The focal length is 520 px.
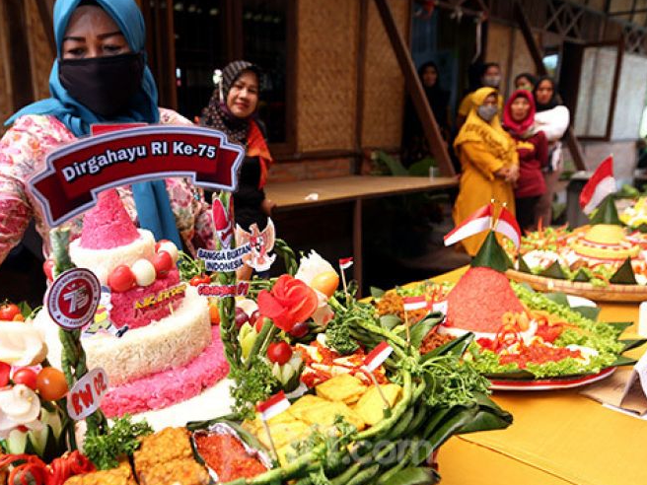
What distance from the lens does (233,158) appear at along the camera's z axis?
2.46ft

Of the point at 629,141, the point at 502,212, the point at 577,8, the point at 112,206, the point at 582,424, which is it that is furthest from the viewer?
the point at 629,141

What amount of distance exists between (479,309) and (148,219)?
96 cm

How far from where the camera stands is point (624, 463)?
3.48 feet

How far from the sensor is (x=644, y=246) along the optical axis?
2.29m

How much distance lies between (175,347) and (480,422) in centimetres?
53

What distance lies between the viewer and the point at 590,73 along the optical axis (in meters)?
10.2

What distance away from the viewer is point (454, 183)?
4.96 meters

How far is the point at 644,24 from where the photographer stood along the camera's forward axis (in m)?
12.4

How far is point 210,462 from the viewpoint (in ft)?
2.24

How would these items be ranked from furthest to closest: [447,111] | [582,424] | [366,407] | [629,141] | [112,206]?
[629,141]
[447,111]
[582,424]
[112,206]
[366,407]

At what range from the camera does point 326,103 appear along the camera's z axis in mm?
5404

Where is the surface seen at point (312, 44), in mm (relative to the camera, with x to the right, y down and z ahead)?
(-120, -1927, 5084)

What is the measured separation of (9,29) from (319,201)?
2.28 meters

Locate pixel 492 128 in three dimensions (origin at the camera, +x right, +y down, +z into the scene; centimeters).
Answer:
(144, -98, 456)

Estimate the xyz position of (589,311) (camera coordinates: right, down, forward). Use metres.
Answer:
(0.83, 0.21, 1.68)

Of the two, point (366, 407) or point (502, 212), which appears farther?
point (502, 212)

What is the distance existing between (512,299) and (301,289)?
0.85 metres

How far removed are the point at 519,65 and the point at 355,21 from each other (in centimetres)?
374

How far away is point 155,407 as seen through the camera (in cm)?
87

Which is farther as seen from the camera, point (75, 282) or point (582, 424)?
point (582, 424)

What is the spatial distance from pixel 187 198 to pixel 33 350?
1000 millimetres

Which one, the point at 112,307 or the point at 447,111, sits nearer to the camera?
the point at 112,307
